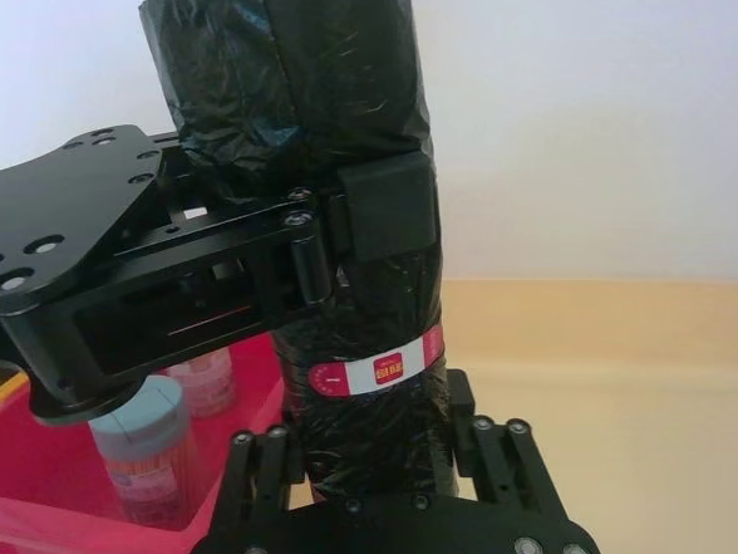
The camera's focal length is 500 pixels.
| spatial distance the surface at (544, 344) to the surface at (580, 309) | 4 cm |
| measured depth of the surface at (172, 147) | 13 cm |
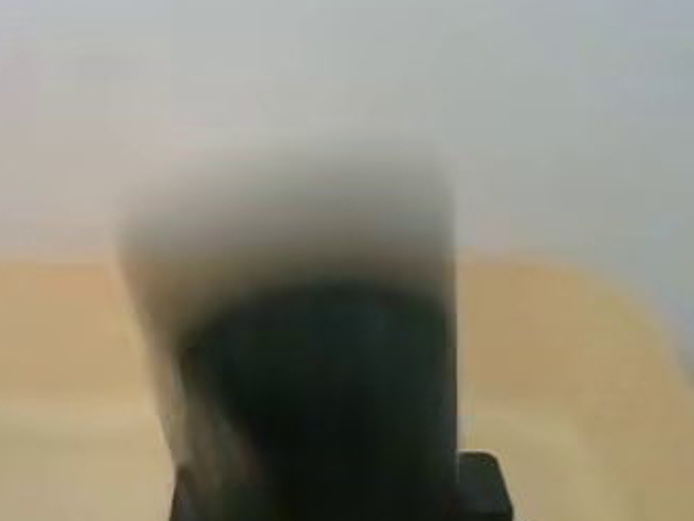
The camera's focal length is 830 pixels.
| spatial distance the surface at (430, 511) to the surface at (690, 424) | 18 cm |
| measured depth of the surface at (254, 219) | 38 cm |
